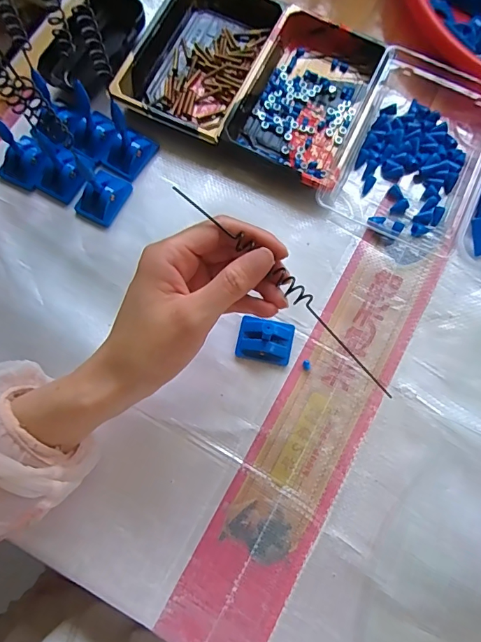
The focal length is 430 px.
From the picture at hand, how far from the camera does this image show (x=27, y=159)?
38.9cm

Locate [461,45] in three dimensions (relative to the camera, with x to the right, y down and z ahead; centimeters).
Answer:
(20.4, -25.3, 39.4)

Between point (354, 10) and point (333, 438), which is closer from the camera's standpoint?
point (333, 438)

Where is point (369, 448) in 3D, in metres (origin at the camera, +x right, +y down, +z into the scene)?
(0.101, 0.100, 0.325)

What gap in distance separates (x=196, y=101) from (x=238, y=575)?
0.407 meters

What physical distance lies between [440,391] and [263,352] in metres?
0.147

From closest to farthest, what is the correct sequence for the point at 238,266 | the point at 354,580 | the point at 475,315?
the point at 238,266 < the point at 354,580 < the point at 475,315

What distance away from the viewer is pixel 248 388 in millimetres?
343

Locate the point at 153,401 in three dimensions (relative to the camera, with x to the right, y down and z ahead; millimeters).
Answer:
(-67, 63, 336)

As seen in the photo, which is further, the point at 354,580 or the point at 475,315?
the point at 475,315

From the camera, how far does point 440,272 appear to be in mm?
362

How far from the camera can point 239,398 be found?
0.341m

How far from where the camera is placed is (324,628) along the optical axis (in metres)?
0.295

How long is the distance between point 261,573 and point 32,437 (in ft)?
0.604

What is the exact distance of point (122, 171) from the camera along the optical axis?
395 mm

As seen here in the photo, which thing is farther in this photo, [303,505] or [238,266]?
[303,505]

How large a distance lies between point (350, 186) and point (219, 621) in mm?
363

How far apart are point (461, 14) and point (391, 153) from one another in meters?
0.180

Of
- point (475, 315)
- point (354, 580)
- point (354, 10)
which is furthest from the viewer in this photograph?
point (354, 10)

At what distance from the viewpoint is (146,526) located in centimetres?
31.4

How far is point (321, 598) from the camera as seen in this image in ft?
0.982

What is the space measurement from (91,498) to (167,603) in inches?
3.62

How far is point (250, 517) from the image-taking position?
314mm
